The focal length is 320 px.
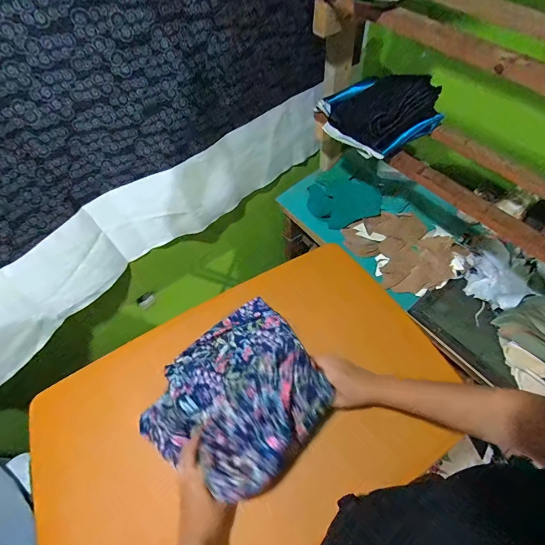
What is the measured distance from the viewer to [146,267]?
1.049m

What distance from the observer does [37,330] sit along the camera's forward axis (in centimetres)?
76.6

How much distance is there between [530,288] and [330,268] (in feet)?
1.627

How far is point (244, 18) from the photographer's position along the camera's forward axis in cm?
65.4

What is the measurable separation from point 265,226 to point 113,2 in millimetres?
729

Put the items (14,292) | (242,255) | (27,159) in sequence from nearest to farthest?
(27,159), (14,292), (242,255)

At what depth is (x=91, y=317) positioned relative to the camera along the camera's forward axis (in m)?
0.984

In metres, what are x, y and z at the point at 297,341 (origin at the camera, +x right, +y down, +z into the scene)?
(0.049, 0.137, 0.639)

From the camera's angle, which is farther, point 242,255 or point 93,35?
point 242,255

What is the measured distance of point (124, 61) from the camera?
557 millimetres

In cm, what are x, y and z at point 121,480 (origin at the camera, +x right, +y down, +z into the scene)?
(-28.7, 39.4, 61.4)

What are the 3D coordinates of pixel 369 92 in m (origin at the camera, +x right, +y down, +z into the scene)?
(0.208, -0.386, 0.692)

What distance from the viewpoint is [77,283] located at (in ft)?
2.647

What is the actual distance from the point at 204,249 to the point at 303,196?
15.60 inches

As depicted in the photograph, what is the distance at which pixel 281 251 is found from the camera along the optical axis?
1.211 meters

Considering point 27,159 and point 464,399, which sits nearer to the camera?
point 464,399

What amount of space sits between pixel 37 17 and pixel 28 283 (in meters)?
0.497

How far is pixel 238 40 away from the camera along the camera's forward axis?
674mm

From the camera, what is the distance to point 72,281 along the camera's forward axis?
0.792 metres

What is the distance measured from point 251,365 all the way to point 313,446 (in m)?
0.177

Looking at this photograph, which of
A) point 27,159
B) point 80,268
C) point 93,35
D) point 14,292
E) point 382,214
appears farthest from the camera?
point 382,214

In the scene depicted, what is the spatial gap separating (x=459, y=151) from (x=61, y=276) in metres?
0.982

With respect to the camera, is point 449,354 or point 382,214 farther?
point 382,214
